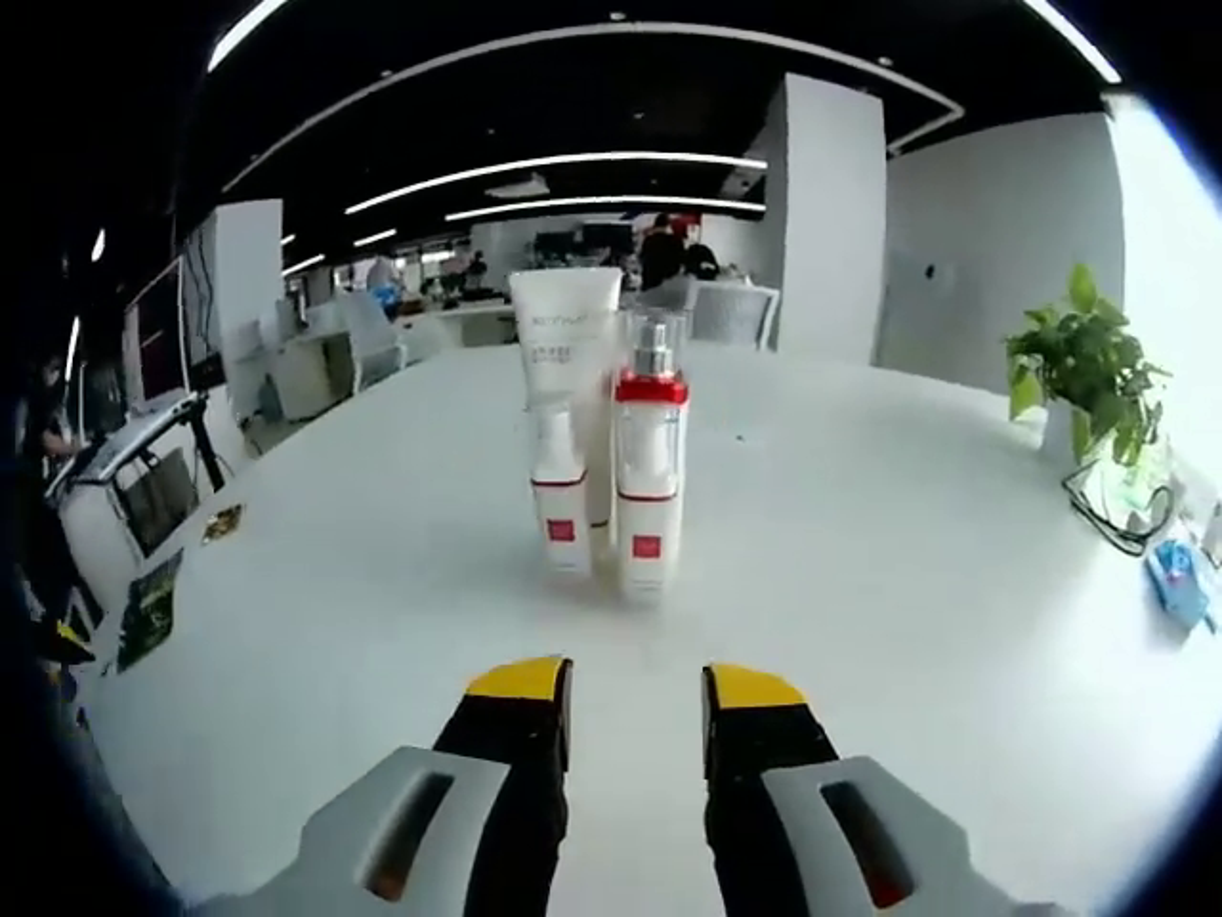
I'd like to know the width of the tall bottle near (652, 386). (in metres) 0.032 m
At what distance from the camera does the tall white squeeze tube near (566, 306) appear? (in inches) 7.5 in or so.
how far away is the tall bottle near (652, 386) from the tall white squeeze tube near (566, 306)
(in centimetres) 6.1 cm
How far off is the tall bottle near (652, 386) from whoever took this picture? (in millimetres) Roughly 195 mm from the viewpoint.
